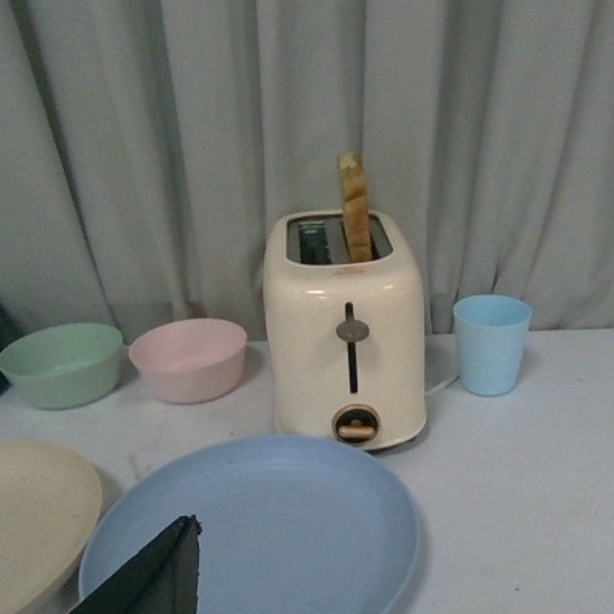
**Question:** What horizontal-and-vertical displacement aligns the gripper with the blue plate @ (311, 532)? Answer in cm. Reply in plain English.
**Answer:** Needs 5.8 cm left and 26.2 cm down to point at the blue plate.

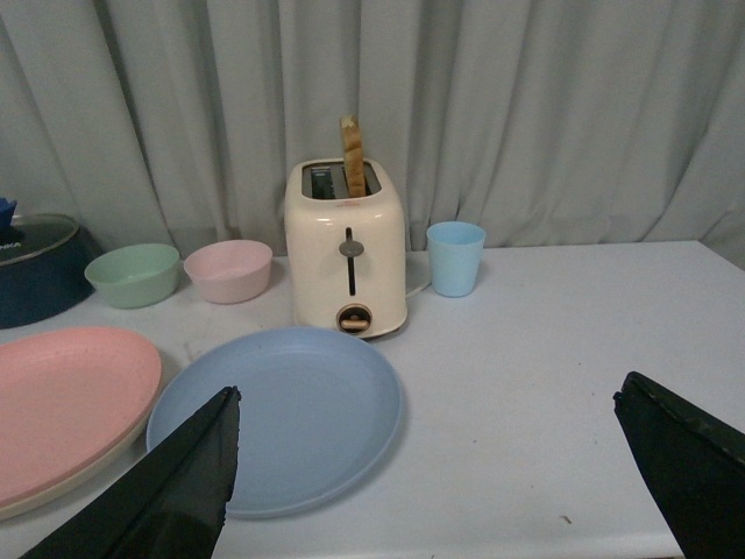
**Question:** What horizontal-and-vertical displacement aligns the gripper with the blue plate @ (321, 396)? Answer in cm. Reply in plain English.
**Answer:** Needs 6.1 cm left and 26.3 cm down to point at the blue plate.

